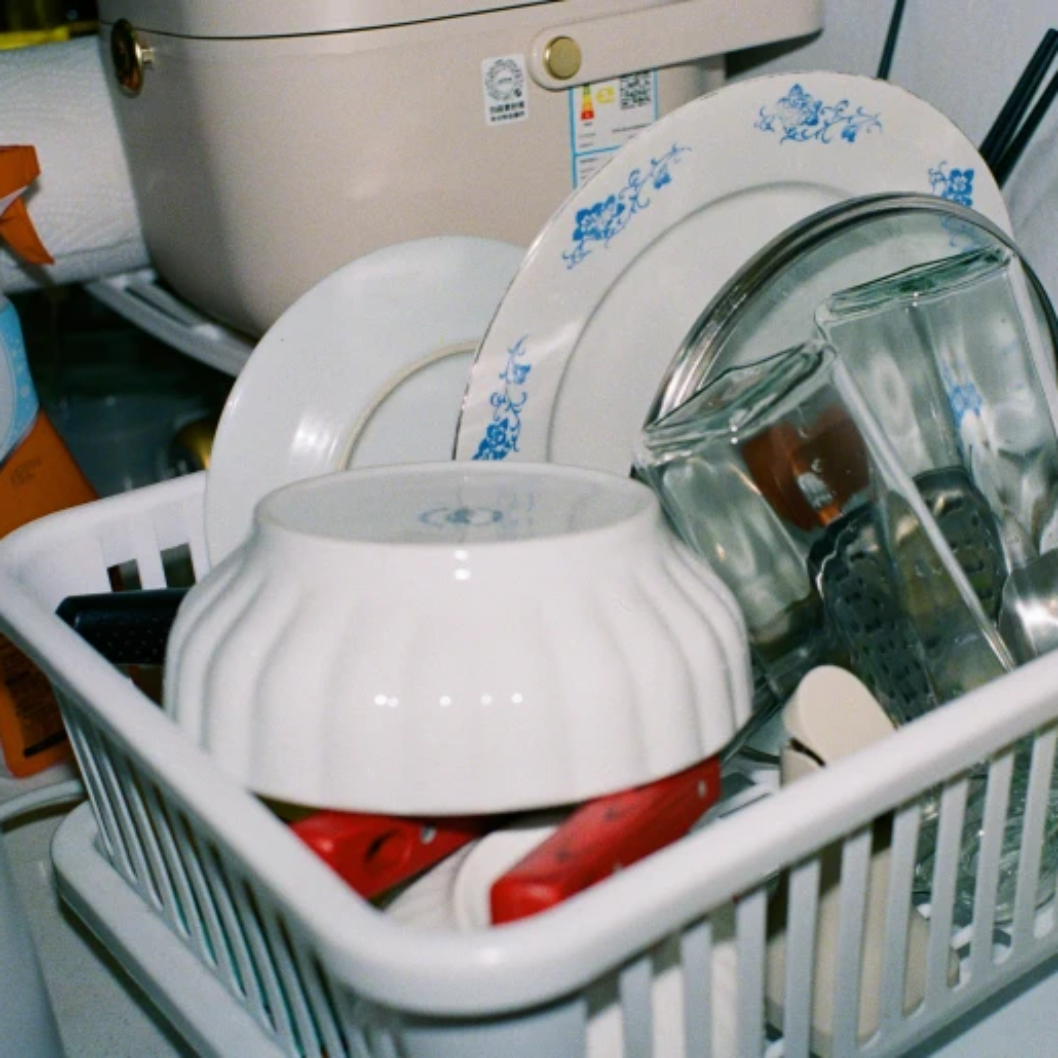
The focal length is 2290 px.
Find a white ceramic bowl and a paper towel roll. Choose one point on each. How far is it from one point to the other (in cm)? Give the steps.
White ceramic bowl: pixel (459, 644), depth ≈ 69.1 cm
Paper towel roll: pixel (60, 140), depth ≈ 104.8 cm
Difference in the image plane ≈ 30.5 cm
Depth difference = 104.8 - 69.1 = 35.7 cm
Distance = √(difference in the image plane² + depth difference²) = √(30.5² + 35.7²) = 47.0 cm
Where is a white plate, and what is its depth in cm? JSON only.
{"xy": [687, 249], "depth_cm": 94.3}
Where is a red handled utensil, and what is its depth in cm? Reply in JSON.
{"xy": [605, 841], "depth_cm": 69.0}
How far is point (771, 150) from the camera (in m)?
0.94
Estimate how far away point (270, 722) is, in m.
0.70
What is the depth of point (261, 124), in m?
0.95
